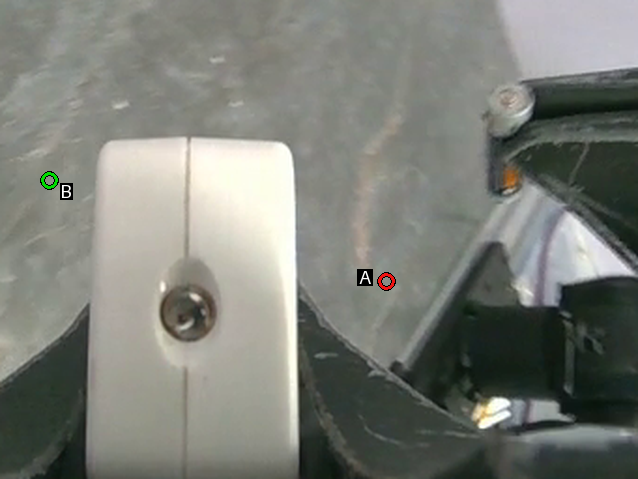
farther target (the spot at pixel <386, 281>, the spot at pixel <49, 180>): The spot at pixel <386, 281>.
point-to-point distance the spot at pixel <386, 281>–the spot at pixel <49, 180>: 260 millimetres.
